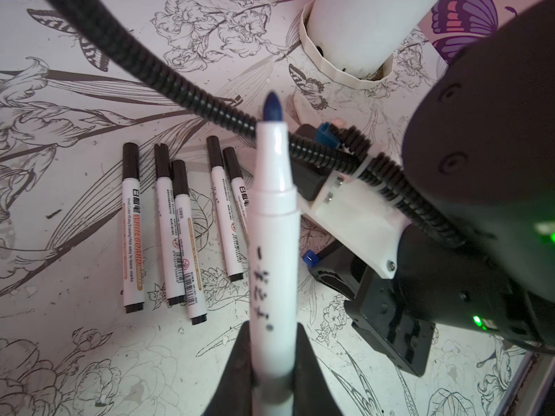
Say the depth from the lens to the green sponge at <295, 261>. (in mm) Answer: I'd need a view that shows the green sponge, and this one doesn't.
